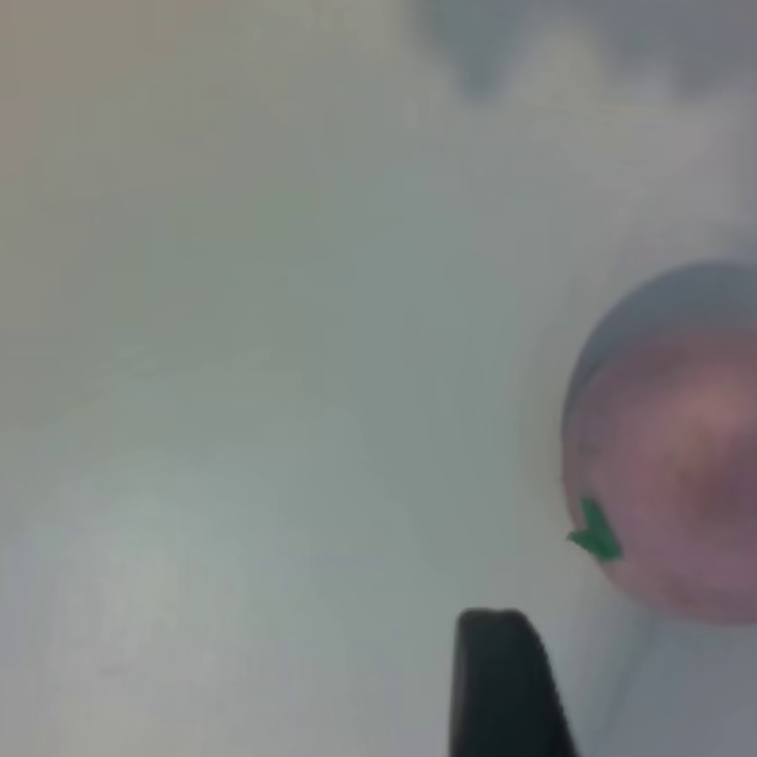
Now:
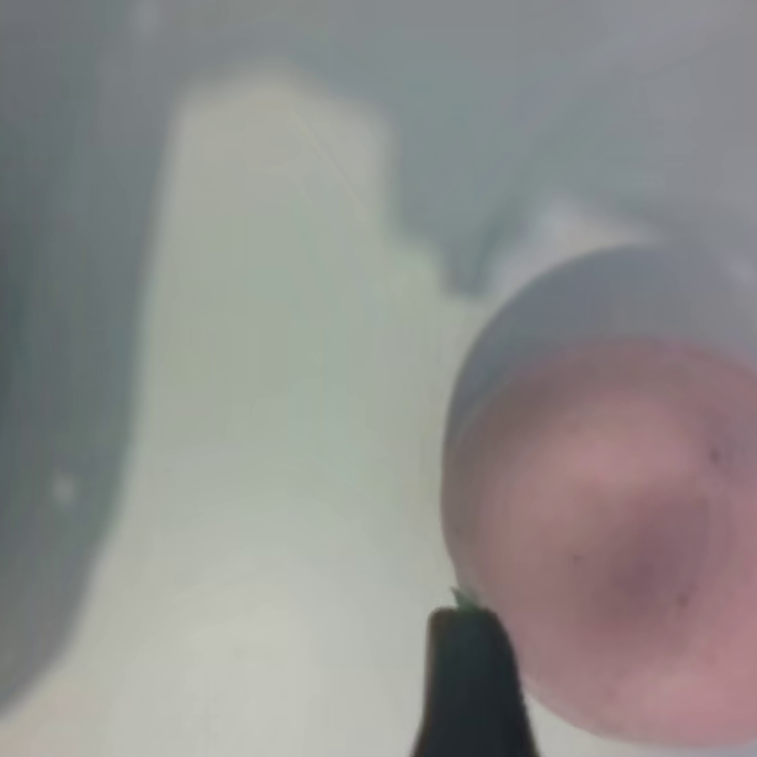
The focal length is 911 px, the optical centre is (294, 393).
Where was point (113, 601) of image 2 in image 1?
[294, 488]
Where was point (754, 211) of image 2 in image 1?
out of view
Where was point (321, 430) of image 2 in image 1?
[474, 380]
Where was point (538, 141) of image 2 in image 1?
[669, 191]
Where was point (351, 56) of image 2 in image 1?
[545, 107]
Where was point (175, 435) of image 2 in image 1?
[364, 369]
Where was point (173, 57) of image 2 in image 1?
[413, 86]
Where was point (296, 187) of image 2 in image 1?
[487, 197]
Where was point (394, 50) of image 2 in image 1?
[577, 108]
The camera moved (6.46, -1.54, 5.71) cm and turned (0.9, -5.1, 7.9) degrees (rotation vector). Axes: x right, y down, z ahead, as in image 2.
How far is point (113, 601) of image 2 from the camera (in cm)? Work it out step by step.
In image 1: (294, 488)
Lens distortion: small
With the camera's turn undone = (294, 488) rotated by (-0.9, 5.1, -7.9) degrees = (389, 496)
Disparity in x = 389 - 113 = 276 px
Pixels from centre = 389 - 294 = 95 px
Depth = (focal length · move right - pixels from centre · move ahead) / disparity = (911 · 6.46 - 95 · 5.71) / 276 = (5885.06 - 542.45) / 276 = 5342.61 / 276 = 19.4 cm
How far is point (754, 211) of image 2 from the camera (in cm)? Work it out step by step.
In image 1: out of view, so can't triangulate
Estimated depth ≈ 17.6 cm
